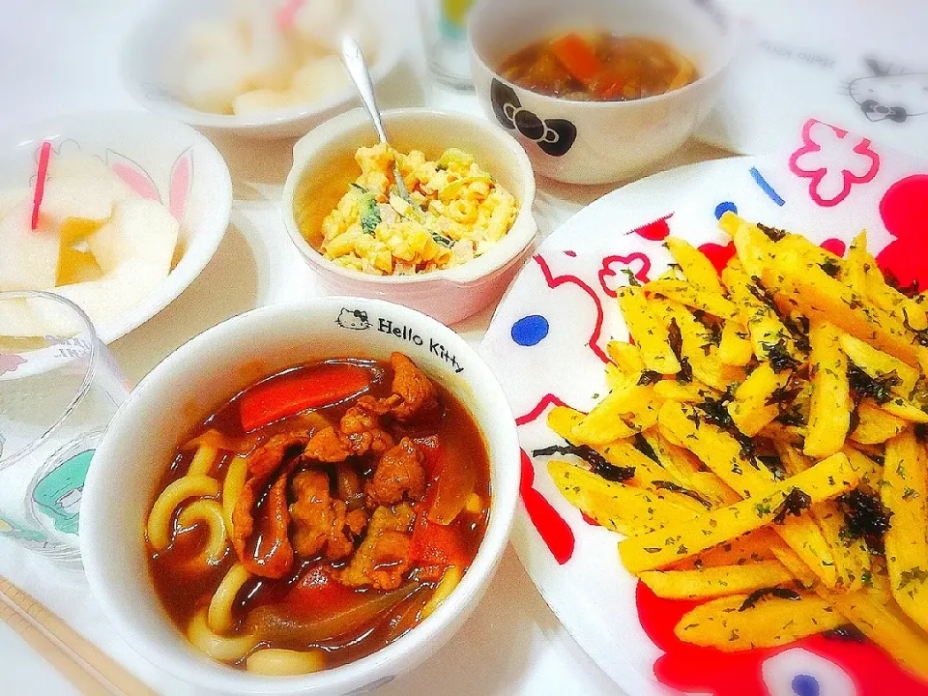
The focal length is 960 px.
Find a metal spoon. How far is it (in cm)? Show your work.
Location: (368, 97)
Edge pixels: (345, 35), (411, 203)
Size in pixels = sqrt((411 - 345)^2 + (203 - 35)^2) = 180 px
Actual size: about 8.7 cm
Distance from the camera = focal length * actual size / size in pixels = 960 * 8.7 / 180 = 46.4 cm
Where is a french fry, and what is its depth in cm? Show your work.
Location: (735, 517)
Edge pixels: (623, 562), (853, 471)
Size in pixels = sqrt((853 - 623)^2 + (562 - 471)^2) = 247 px
Actual size: about 8.0 cm
Distance from the camera = focal length * actual size / size in pixels = 960 * 8.0 / 247 = 31.1 cm
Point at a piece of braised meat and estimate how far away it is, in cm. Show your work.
Location: (272, 507)
Edge pixels: (258, 573), (275, 436)
Size in pixels = sqrt((275 - 258)^2 + (573 - 436)^2) = 138 px
Actual size: about 4.4 cm
Distance from the camera = focal length * actual size / size in pixels = 960 * 4.4 / 138 = 30.6 cm
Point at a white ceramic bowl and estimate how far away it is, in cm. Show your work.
Location: (430, 139)
Edge pixels: (295, 147), (523, 259)
Size in pixels = sqrt((523 - 295)^2 + (259 - 147)^2) = 254 px
Actual size: about 11.2 cm
Distance from the camera = focal length * actual size / size in pixels = 960 * 11.2 / 254 = 42.3 cm
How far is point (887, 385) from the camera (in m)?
0.326
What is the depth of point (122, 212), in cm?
43.5
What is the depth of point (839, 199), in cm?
40.8
